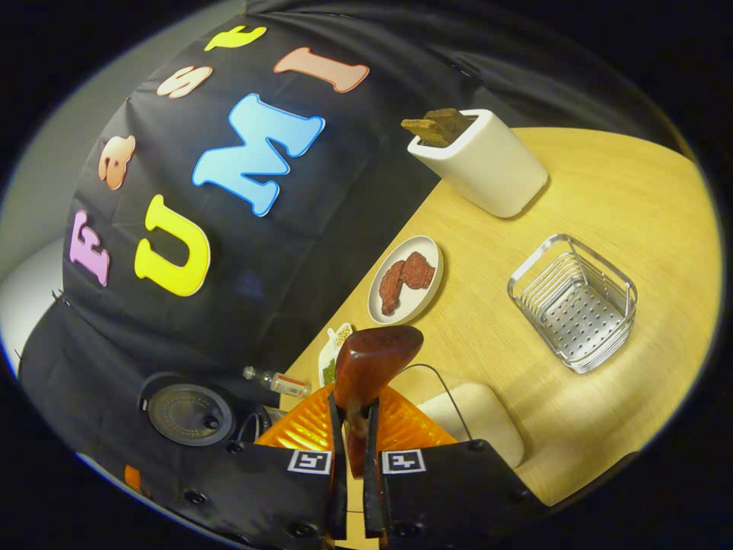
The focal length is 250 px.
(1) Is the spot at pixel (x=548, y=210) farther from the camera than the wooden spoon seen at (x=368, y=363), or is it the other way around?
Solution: spot at pixel (x=548, y=210)
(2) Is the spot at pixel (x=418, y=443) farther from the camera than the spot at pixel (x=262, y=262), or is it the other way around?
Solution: spot at pixel (x=262, y=262)
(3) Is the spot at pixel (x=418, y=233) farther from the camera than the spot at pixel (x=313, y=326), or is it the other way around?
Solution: spot at pixel (x=313, y=326)
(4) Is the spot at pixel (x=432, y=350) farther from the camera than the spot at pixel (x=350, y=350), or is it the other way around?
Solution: spot at pixel (x=432, y=350)
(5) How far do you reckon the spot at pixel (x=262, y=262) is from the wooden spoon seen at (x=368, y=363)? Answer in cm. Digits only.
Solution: 74.0
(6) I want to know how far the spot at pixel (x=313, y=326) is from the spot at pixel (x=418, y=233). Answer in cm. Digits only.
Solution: 53.5
